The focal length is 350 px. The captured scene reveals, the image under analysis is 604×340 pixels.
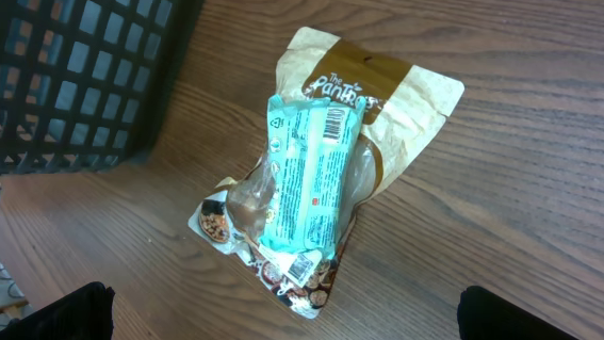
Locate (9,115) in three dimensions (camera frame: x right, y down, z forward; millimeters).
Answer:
(-239, -44, 274)

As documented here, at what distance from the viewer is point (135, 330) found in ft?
1.36

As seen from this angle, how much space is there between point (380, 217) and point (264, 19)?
0.762 ft

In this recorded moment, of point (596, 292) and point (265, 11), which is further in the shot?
point (265, 11)

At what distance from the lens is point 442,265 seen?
0.26 m

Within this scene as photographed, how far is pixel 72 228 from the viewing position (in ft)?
1.65

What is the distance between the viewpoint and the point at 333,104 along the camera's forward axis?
269mm

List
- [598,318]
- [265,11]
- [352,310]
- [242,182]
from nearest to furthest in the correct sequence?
1. [598,318]
2. [352,310]
3. [242,182]
4. [265,11]

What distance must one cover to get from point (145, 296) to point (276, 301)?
0.19 meters

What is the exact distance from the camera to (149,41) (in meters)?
0.35

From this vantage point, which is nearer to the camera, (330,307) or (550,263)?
(550,263)

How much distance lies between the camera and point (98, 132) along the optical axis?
1.136 feet

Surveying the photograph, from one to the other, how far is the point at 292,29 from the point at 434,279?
25.9 cm

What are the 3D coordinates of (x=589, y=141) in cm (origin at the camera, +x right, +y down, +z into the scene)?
(18.3, -1.8, 22.3)

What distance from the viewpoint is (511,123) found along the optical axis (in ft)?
0.80

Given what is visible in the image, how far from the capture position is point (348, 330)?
0.941 feet

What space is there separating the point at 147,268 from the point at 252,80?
0.26m

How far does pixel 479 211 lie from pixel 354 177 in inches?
3.64

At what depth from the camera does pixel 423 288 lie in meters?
0.26

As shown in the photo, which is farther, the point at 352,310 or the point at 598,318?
the point at 352,310

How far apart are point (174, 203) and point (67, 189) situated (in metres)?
0.24

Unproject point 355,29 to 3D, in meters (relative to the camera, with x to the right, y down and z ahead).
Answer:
(0.047, -0.124, 0.309)

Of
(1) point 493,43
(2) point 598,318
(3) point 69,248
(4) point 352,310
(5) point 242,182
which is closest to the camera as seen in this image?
(2) point 598,318
